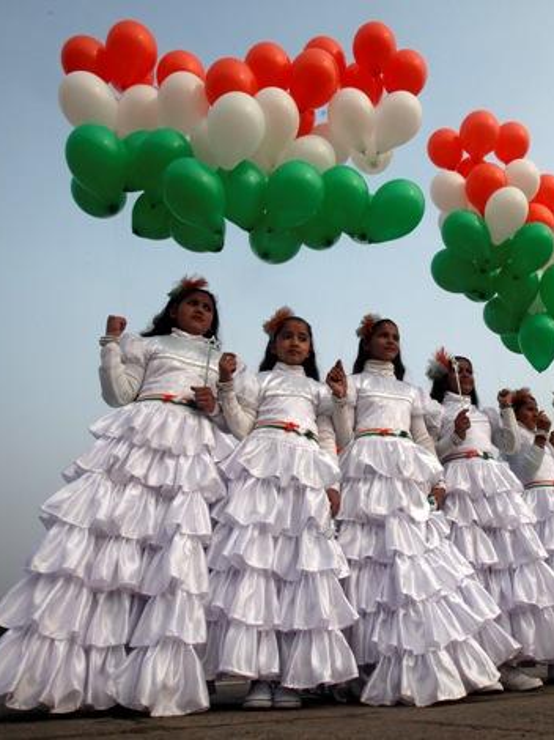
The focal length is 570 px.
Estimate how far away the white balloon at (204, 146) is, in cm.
378.1
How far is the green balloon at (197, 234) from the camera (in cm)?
394.5
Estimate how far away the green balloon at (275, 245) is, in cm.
413.3
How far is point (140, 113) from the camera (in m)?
3.963
